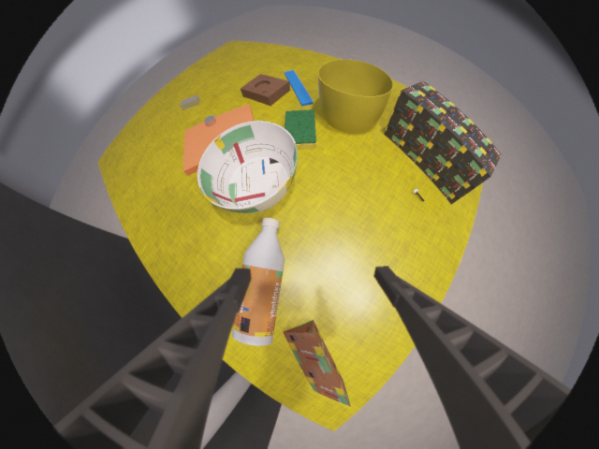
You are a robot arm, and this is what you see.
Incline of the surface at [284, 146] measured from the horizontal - 75 degrees
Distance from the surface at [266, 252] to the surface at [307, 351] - 7 in
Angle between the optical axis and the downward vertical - 17 degrees
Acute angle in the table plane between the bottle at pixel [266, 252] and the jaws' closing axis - 81 degrees
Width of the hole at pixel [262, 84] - 2 in
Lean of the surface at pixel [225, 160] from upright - 19 degrees
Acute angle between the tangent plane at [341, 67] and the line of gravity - 1 degree
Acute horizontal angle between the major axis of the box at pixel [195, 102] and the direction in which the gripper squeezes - 4 degrees
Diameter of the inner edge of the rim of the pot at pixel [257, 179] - 7 in
